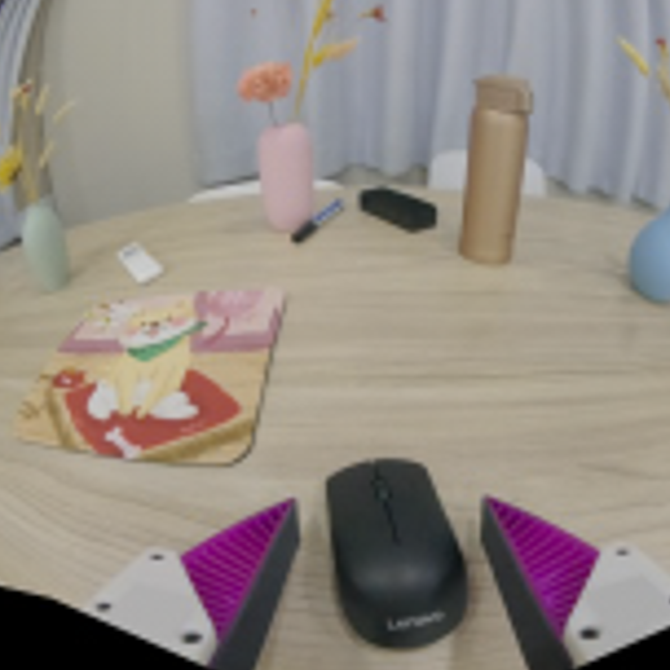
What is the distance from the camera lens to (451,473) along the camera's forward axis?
0.210 m

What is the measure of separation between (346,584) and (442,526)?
0.171 feet

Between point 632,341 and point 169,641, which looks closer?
point 169,641

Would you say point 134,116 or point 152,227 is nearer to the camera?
point 152,227

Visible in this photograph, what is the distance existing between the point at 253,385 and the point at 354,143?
0.910m

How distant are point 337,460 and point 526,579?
0.502 ft

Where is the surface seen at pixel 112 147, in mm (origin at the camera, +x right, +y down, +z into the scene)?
(-764, -623, 994)

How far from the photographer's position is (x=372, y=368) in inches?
11.38

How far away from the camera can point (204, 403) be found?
268 mm

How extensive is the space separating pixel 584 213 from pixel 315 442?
2.155 ft

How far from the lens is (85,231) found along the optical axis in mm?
679

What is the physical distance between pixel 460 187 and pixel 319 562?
38.25 inches

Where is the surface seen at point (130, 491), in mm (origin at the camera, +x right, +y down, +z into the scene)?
(-138, 97, 211)

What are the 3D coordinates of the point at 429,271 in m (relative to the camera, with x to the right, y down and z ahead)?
(0.101, -0.070, 0.405)

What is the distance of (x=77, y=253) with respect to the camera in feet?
1.887

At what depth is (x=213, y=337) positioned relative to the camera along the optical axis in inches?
13.00

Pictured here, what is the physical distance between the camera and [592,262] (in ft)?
1.390

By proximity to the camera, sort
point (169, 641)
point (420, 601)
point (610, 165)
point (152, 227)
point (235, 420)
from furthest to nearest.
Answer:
point (610, 165) → point (152, 227) → point (235, 420) → point (420, 601) → point (169, 641)

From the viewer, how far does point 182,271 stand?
0.447 metres

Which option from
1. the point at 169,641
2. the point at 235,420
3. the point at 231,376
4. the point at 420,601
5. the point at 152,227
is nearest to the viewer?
the point at 169,641

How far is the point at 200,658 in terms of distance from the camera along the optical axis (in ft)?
0.182

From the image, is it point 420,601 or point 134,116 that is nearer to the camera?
point 420,601

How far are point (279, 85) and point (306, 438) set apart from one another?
377mm
